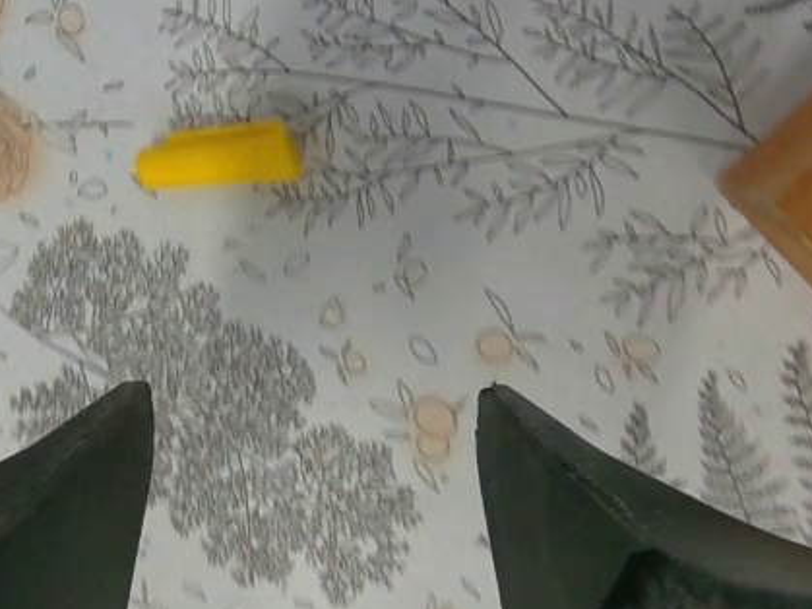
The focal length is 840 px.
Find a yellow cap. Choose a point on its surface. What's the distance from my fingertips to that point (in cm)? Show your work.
Where the fingertips would meet: at (312, 401), depth ≈ 14.9 cm
Yellow cap: at (245, 152), depth ≈ 20.4 cm
Forward = object depth - fingertip depth = 20.4 - 14.9 = 5.5 cm
Right of the fingertips ≈ -1.7 cm
Down from the fingertips ≈ -5.4 cm
Straight-line distance = √(forward² + right² + down²) = √(5.5² + (-1.7)² + (-5.4)²) = 7.9 cm
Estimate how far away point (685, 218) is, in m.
0.19
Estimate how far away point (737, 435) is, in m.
0.20
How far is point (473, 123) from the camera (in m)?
0.20
